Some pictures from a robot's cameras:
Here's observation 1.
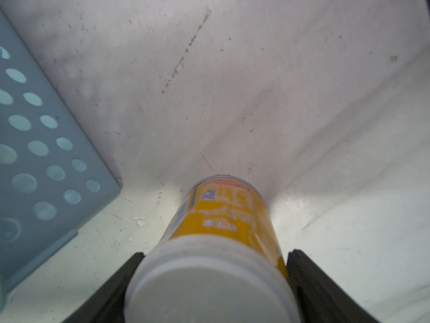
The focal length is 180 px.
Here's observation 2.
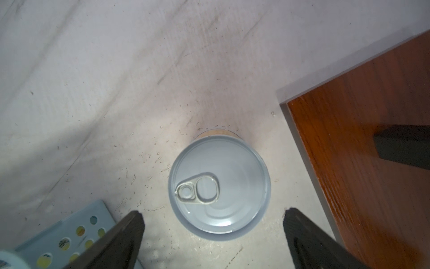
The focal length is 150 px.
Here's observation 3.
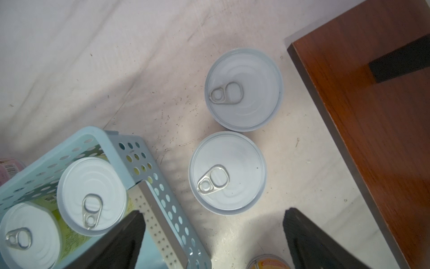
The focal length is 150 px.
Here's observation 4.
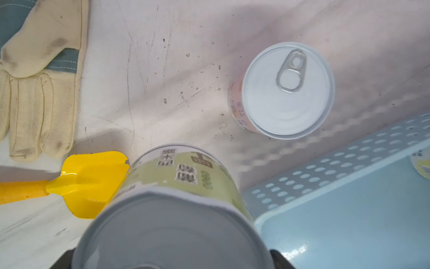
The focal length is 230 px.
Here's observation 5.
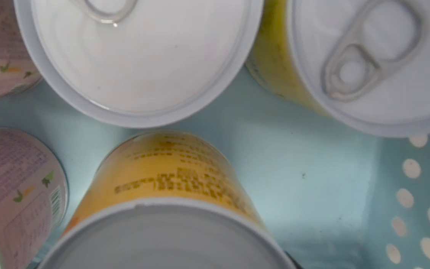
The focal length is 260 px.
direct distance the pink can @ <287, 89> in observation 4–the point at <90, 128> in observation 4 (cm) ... 20.4
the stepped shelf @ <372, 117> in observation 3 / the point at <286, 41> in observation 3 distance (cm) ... 13.3
